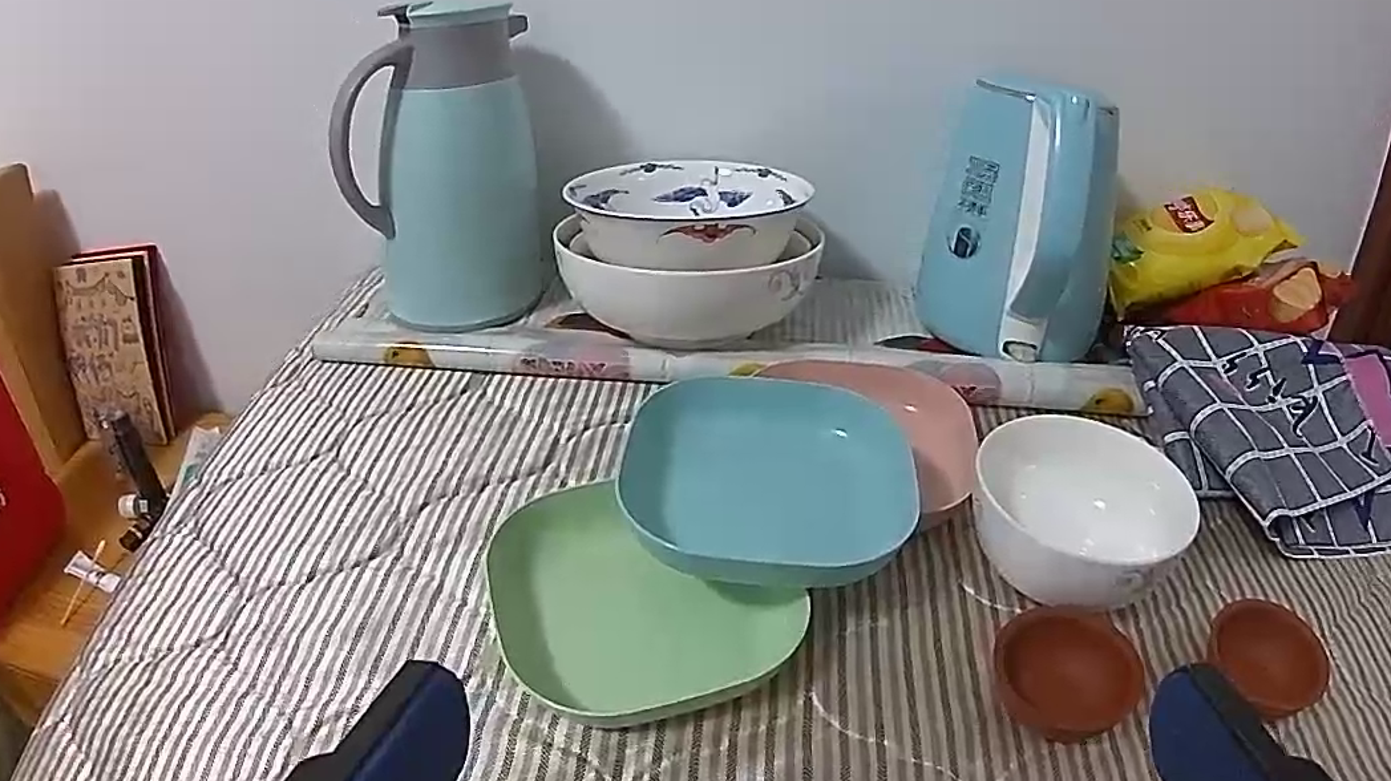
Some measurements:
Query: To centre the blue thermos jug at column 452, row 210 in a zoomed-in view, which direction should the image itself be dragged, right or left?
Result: right
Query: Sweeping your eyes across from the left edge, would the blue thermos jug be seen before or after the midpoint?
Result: before
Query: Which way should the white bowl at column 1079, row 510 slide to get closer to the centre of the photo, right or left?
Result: left
